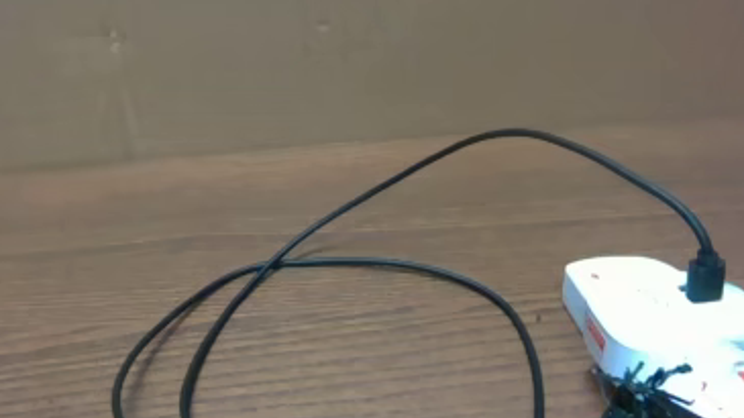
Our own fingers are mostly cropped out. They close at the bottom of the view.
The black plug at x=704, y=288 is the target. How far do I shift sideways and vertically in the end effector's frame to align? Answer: Right: 18.5 cm and down: 9.7 cm
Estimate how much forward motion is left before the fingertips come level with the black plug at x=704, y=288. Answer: 17.3 cm
